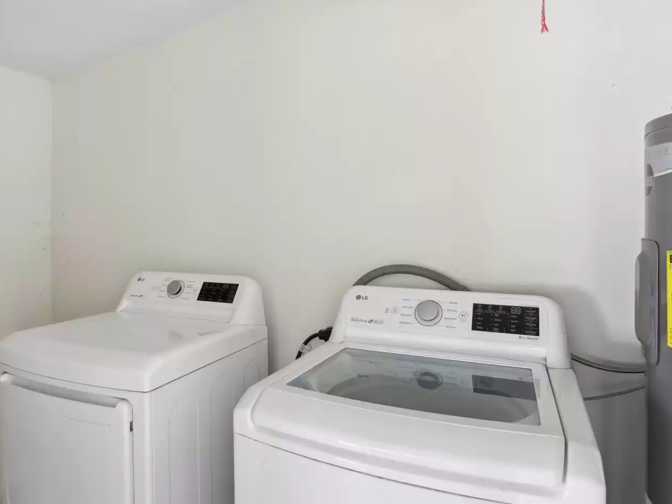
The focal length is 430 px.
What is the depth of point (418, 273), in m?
1.289
